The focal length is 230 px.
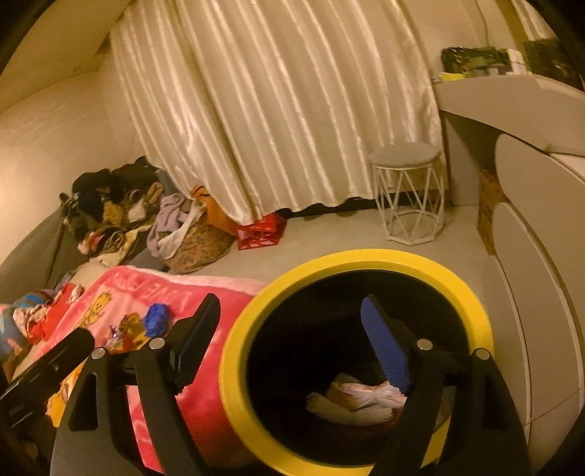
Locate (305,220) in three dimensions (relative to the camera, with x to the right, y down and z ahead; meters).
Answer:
(0.096, -0.137, 1.585)

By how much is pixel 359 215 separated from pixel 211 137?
3.551 feet

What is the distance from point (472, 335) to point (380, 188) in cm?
112.0

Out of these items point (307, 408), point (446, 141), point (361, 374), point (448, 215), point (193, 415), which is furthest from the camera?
point (448, 215)

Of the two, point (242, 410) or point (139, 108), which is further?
point (139, 108)

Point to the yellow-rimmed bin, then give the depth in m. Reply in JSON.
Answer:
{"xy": [234, 352], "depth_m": 0.210}

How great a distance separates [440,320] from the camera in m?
0.21

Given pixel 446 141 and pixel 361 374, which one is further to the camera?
pixel 446 141

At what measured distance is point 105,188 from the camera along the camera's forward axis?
1216mm

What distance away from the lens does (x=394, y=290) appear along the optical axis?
264 mm

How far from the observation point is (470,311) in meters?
0.16

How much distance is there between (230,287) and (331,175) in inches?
42.39

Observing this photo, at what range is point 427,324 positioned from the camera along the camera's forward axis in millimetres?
228

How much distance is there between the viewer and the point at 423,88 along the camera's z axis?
0.79 meters

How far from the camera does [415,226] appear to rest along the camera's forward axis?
0.93m

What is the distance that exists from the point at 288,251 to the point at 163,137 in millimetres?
1392

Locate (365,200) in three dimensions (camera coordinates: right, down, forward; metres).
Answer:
(0.473, -0.255, 1.369)

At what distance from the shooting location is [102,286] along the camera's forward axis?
599mm
